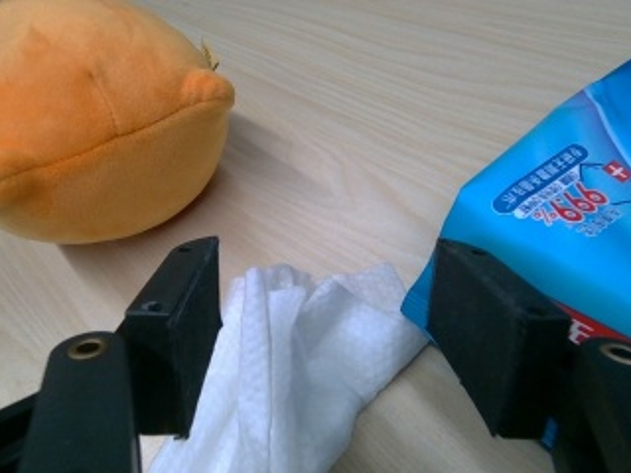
Would you say the spot at pixel [507, 138] or the spot at pixel [28, 345] is farther from the camera?

the spot at pixel [507, 138]

Which one's further back, the spot at pixel [391, 136] or the spot at pixel [515, 391]?

the spot at pixel [391, 136]

Please report the distance between the lens and the spot at pixel [233, 324]. [inches] No need to be exact.

7in

Calculate the distance from the spot at pixel [28, 345] to the spot at pixel [391, 136]. [inches] No need to be exact.

8in

How much distance separates the camera from the spot at pixel [158, 373] (inches)? No need to be exact.

3in

what is distance of the spot at pixel [125, 60] to the camera
[inches] No need to be exact.

6in

